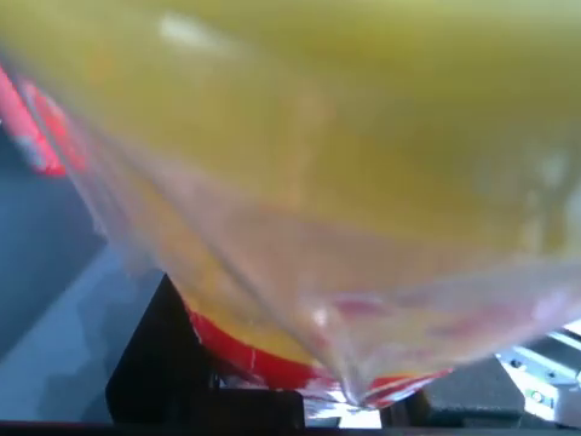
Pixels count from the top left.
Seen from the camera, of the surface at (x=49, y=369) and the surface at (x=36, y=230) the further one is the surface at (x=36, y=230).
Seen from the camera, of the surface at (x=11, y=211) and the surface at (x=56, y=350) the further one is the surface at (x=11, y=211).
The picture puts the surface at (x=90, y=376) at a depth of 22 centimetres.
In this image, the depth of the surface at (x=15, y=300) is roughly 25 centimetres.
